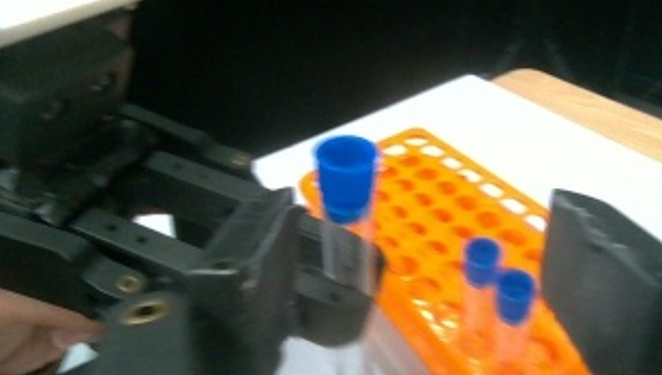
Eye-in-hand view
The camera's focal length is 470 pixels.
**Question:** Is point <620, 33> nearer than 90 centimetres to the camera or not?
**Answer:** no

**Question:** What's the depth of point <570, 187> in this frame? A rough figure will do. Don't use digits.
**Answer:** thirty-eight centimetres

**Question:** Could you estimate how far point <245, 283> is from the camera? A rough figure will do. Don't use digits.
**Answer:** seven centimetres

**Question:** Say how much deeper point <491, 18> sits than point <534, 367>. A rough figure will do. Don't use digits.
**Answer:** one hundred twenty-four centimetres

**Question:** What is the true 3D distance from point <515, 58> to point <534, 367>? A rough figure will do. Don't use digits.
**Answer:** one hundred forty-seven centimetres

